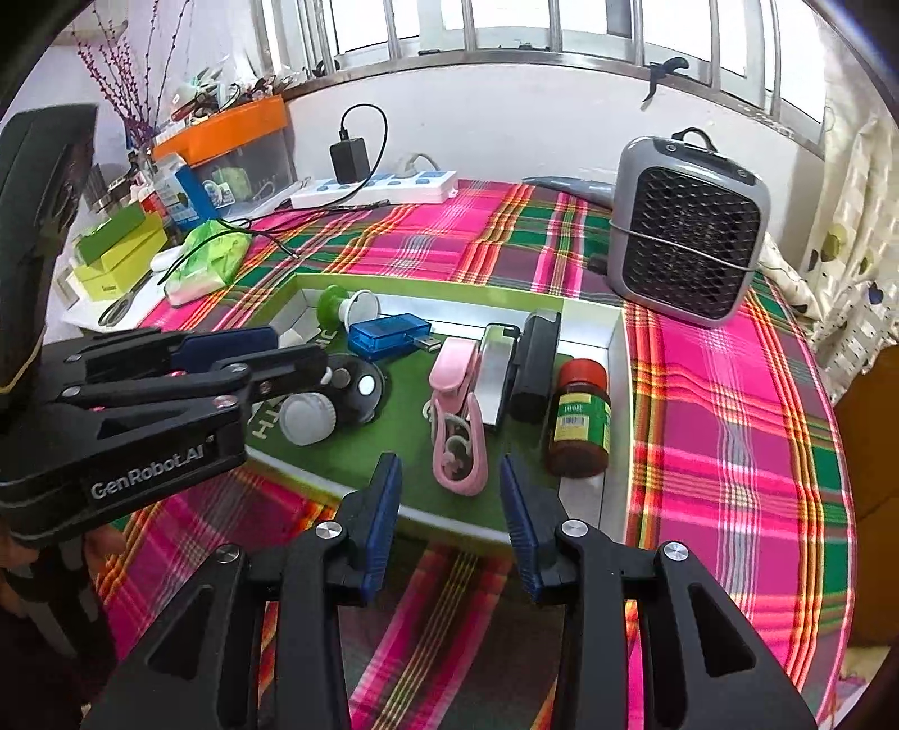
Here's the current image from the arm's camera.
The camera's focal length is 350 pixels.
Q1. Please state how far the red cap at x=576, y=371 has to travel left/right, up/down and forward/back, in directions relative to the camera, to get to the pink clip at x=454, y=368. Report lengths in millimetres. A rough figure will do. Positive means right and up and forward.
A1. [-60, 2, 13]

Q2. Relative to the photo, should the pink clip at x=454, y=368 be pushed down or up so it arrives at the grey heater at x=688, y=214?
A2. up

Q3. Is the pink clip at x=454, y=368 thinner than 40 millimeters in width? Reply YES or NO.
A3. YES

Q4. With the pink clip at x=454, y=368 as the goal, is the required motion of the grey heater at x=688, y=214 to the left or to the right in the image?
A4. left

